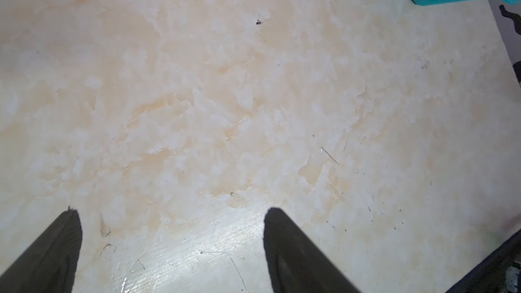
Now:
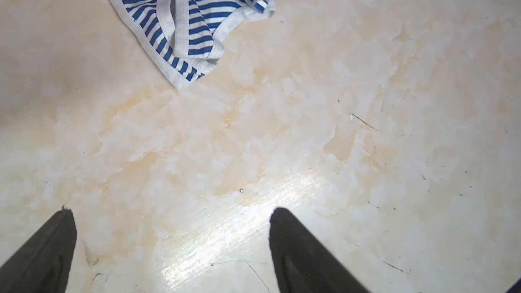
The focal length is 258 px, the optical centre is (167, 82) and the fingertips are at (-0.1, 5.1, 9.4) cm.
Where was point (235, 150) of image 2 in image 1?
[231, 160]
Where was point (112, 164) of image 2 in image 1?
[133, 153]
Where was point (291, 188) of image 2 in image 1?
[270, 198]
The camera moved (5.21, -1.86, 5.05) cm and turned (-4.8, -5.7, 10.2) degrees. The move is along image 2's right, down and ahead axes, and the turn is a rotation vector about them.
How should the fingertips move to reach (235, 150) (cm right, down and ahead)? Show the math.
Same point in image 1: (231, 160)
Lens distortion: small
Corrected for the turn = (231, 160) rotated by (4.8, 5.7, -10.2) degrees = (269, 124)
Parallax in x = 269 − 235 = 34 px
Pixels from centre = 269 − 167 = 102 px
Depth = (focal length × move right − pixels from centre × move ahead) ÷ parallax = (258 × 5.21 − 102 × 5.05) ÷ 34 = (1344.18 − 515.1) ÷ 34 = 829.08 ÷ 34 = 24.4 cm
Right of the camera ≈ 6.4 cm
Down from the camera ≈ 6.0 cm
From the fingertips = (right, down, depth) − fingertips = (6.4, 6.0, 24.4) − (-0.1, 5.1, 9.4) = (6.5, 0.9, 15.0) cm
Between the fingers? no
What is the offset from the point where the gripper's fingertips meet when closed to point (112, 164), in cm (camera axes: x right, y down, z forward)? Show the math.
Same point in image 1: (133, 153)
Lens distortion: small
Corrected for the turn = (133, 153) rotated by (4.8, 5.7, -10.2) degrees = (170, 132)
Parallax in x = 170 − 112 = 58 px
Pixels from centre = 170 − 167 = 3 px
Depth = (focal length × move right − pixels from centre × move ahead) ÷ parallax = (258 × 5.21 − 3 × 5.05) ÷ 58 = (1344.18 − 15.15) ÷ 58 = 1329.03 ÷ 58 = 22.9 cm
Right of the camera ≈ -4.9 cm
Down from the camera ≈ 6.8 cm
From the fingertips = (right, down, depth) − fingertips = (-4.9, 6.8, 22.9) − (-0.1, 5.1, 9.4) = (-4.8, 1.7, 13.5) cm
Between the fingers? no
